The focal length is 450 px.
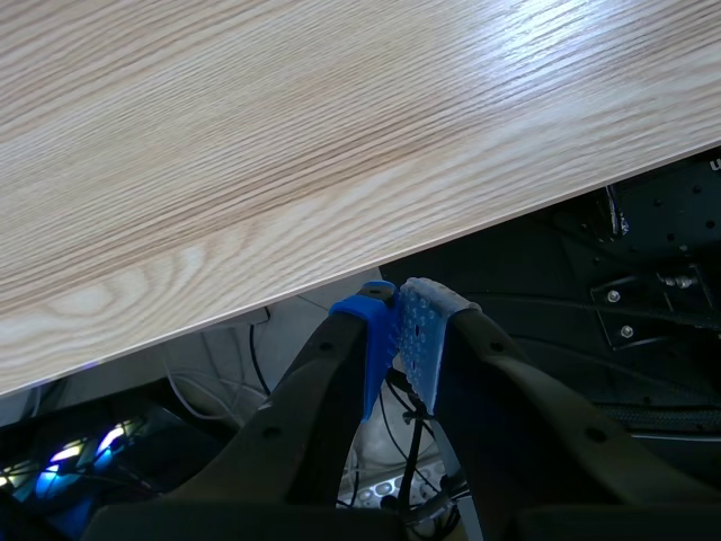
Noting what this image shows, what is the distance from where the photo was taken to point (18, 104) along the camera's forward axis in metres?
0.218

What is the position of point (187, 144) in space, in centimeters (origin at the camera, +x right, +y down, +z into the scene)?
(-7.9, -6.1, 19.9)

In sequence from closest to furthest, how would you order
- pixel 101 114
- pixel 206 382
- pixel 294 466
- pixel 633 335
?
1. pixel 294 466
2. pixel 101 114
3. pixel 633 335
4. pixel 206 382

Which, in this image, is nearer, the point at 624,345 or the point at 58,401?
the point at 624,345

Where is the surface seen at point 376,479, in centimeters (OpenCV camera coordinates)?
(2.4, 37.0, 81.7)

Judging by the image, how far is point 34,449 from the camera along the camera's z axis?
0.739 m

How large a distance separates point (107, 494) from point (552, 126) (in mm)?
879

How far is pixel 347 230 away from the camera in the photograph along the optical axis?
0.600ft

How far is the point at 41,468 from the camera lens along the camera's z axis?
0.726m

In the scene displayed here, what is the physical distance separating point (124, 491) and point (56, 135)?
2.417 feet

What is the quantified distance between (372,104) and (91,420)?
0.845m

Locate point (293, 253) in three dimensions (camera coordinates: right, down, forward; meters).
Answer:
(-0.030, -0.011, 0.187)

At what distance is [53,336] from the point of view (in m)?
0.209

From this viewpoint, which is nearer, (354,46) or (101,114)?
(354,46)

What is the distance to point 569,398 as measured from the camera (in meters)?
0.073

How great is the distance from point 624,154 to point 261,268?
0.149 metres

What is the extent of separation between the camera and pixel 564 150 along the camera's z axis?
16.7 centimetres

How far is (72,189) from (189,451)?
2.282ft

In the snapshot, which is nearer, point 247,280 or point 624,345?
point 247,280

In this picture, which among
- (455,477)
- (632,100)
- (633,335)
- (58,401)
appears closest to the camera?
(632,100)

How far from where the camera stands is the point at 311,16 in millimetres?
189

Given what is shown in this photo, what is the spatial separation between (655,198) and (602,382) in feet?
0.505

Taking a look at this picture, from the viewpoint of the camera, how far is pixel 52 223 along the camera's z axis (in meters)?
0.211
